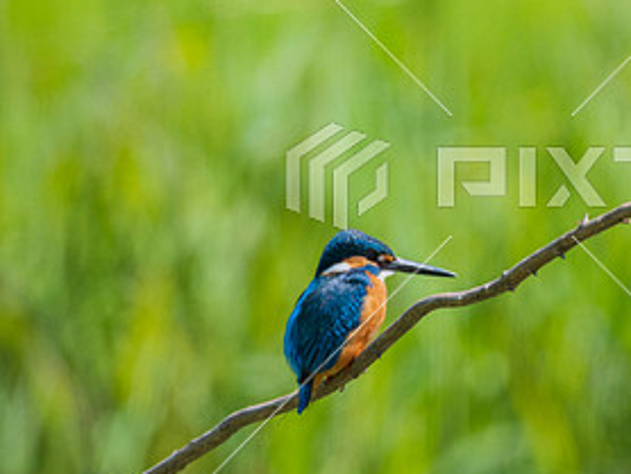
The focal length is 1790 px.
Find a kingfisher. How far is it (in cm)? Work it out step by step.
Location: (341, 307)
Edge pixels: (298, 411), (382, 243)
Size in the image = √((382 - 298)² + (411 - 243)²) = 188 px
True size ≈ 12.7 cm
Distance = focal length · true size / size in the image = 1790 · 12.7 / 188 = 120.9 cm
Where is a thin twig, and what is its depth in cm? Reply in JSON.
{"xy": [491, 291], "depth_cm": 104.5}
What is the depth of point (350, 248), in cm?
120.7
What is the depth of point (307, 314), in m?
1.209
